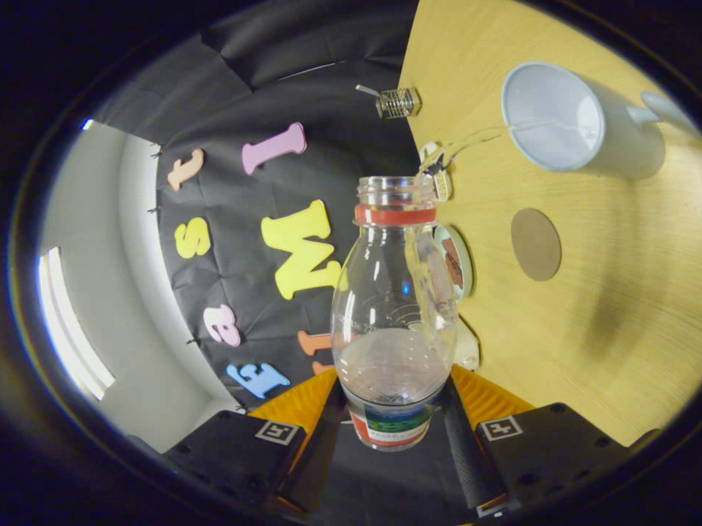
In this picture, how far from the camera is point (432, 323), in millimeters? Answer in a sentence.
From the lens, point (432, 323) is about 87 millimeters away.
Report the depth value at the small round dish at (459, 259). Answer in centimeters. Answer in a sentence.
Looking through the camera, the small round dish at (459, 259) is about 47.4 centimeters away.
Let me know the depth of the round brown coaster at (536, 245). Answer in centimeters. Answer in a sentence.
The round brown coaster at (536, 245) has a depth from the camera of 23.2 centimeters.
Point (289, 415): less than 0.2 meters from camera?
yes
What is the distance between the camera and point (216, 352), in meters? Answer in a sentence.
Along the camera's viewing axis, point (216, 352) is 1.195 meters out.
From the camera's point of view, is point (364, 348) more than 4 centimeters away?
yes
